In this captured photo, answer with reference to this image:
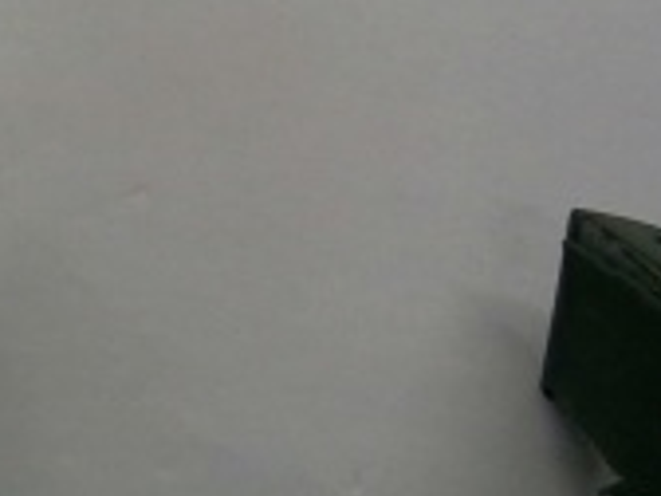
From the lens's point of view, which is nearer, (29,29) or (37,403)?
(37,403)

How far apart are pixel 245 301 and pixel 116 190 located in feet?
0.08

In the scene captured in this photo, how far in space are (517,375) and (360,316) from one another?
2.0 centimetres

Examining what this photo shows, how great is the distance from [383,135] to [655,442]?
0.06 metres

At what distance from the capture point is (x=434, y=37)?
5.35 inches

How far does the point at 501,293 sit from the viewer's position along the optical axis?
11.8cm

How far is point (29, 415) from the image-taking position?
0.322 feet

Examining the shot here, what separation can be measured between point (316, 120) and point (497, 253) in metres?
0.03

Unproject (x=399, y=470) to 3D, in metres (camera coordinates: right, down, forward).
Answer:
(0.007, 0.026, 0.105)

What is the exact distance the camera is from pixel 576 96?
13.5 cm

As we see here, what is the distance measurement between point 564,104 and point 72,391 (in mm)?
83

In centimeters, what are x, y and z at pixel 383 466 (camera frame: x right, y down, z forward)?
(0.6, 2.6, 10.5)

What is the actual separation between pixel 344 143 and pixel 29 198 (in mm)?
45

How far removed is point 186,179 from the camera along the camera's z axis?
11.6 centimetres

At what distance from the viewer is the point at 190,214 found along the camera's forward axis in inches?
4.50

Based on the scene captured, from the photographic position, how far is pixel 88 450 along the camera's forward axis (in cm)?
9.8

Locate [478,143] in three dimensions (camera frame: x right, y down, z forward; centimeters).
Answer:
(2.0, -1.5, 12.8)

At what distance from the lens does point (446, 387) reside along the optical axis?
0.11 meters

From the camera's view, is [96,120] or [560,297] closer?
[560,297]

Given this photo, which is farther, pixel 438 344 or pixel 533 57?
pixel 533 57

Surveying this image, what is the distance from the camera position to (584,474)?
11.0cm
